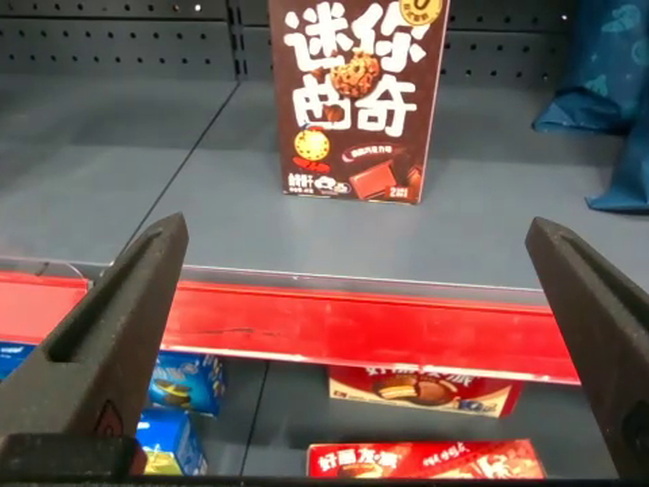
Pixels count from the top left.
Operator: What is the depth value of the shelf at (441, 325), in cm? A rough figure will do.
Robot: approximately 23cm
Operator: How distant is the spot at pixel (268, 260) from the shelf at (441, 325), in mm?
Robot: approximately 102mm
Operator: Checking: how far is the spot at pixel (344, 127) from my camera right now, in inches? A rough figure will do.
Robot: approximately 11in
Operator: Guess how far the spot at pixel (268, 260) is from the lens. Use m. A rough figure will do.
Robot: approximately 0.26m
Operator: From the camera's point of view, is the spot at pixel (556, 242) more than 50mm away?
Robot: yes
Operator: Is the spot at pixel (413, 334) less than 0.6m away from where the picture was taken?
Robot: yes
